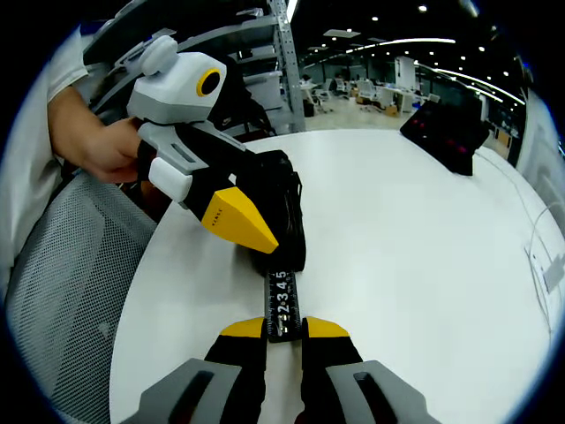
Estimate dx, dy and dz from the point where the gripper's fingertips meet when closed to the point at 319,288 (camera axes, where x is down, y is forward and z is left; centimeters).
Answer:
(-0.9, 2.1, -2.4)

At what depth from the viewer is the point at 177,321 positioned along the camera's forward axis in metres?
0.13

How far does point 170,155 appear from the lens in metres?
0.10

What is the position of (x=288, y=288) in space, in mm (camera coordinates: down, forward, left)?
(47, 131, -2)

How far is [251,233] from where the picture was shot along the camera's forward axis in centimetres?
12.3

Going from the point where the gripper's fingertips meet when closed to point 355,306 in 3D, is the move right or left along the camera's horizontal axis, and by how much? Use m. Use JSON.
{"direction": "right", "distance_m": 0.051}

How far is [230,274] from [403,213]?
0.20m

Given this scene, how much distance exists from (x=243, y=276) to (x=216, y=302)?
1.39 inches

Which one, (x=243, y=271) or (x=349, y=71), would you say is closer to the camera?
(x=243, y=271)

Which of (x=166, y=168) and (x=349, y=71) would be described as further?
(x=349, y=71)

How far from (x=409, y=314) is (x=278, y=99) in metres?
1.12

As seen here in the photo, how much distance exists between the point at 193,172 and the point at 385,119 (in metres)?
3.72

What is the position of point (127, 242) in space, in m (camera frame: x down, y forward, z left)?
(0.027, 0.203, 0.234)

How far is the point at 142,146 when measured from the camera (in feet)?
0.35

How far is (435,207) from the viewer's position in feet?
0.62

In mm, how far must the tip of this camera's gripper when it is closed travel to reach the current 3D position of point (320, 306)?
25

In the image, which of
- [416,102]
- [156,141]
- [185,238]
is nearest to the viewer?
[156,141]

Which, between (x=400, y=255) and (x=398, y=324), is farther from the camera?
(x=400, y=255)

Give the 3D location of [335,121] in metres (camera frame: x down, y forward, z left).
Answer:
(-1.711, 2.691, -0.839)

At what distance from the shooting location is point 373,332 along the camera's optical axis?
0.11 meters

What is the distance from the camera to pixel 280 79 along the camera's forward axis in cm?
81.9

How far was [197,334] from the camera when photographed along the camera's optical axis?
12.6cm

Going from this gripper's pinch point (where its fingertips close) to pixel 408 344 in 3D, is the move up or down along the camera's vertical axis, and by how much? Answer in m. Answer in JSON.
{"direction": "down", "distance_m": 0.029}

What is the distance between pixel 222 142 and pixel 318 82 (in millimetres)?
5512

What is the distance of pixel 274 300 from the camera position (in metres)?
0.12

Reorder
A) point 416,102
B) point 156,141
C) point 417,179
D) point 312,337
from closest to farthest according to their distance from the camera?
point 312,337 → point 156,141 → point 417,179 → point 416,102

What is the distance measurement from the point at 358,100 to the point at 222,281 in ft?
15.79
